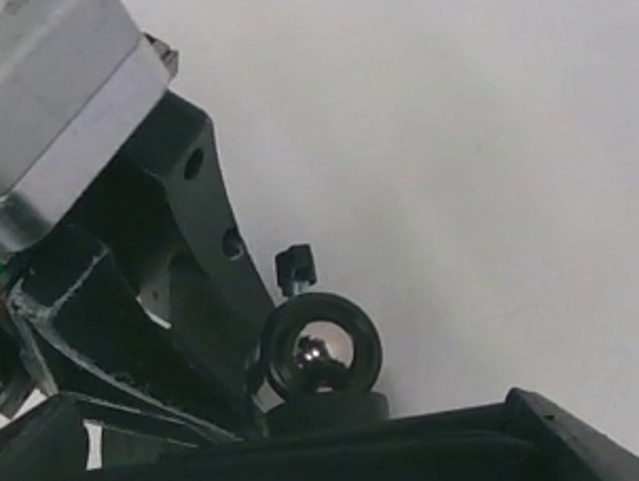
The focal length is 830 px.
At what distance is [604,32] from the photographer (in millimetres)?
394

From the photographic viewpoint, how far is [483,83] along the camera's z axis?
0.392 metres

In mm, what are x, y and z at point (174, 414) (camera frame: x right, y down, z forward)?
(-37, 44, 204)

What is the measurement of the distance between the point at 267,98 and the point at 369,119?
5.0 cm

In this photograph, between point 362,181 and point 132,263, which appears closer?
point 132,263

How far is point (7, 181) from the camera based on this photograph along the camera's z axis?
130mm

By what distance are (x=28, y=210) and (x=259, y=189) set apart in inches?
9.97

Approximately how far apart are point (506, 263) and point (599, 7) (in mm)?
133

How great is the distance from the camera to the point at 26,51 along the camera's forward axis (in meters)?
0.125

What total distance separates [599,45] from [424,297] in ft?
0.476

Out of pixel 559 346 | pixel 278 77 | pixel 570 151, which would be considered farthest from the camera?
pixel 278 77

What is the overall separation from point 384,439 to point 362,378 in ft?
0.164

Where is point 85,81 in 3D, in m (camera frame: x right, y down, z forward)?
(-0.037, -0.025, 0.133)

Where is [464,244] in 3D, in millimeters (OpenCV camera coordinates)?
(64, 2, 368)

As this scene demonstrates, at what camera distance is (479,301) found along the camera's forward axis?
1.176 ft

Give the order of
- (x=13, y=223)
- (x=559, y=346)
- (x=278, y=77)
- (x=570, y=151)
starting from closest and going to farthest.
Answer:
(x=13, y=223) < (x=559, y=346) < (x=570, y=151) < (x=278, y=77)

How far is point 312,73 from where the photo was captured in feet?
1.324

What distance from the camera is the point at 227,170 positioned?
392 mm

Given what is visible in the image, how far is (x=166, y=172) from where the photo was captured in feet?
0.616

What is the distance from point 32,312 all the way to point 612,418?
0.253m

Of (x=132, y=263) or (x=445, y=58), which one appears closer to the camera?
(x=132, y=263)

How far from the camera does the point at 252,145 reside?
1.294 ft

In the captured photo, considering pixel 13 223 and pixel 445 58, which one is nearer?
pixel 13 223
